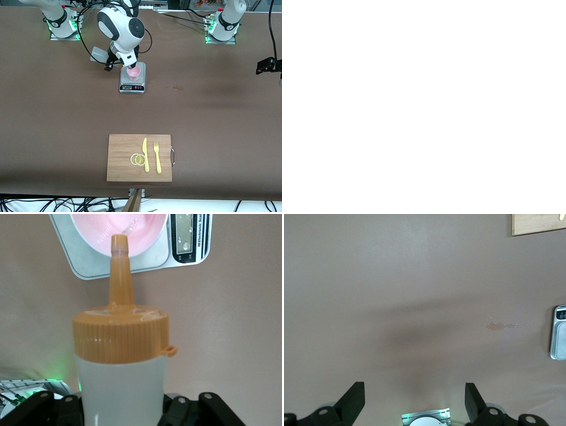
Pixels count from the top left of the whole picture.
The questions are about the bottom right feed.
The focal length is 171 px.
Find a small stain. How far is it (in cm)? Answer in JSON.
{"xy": [499, 326], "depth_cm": 59.1}
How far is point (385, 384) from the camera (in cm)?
63.3
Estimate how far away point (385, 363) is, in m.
0.606
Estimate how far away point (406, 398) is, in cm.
65.8
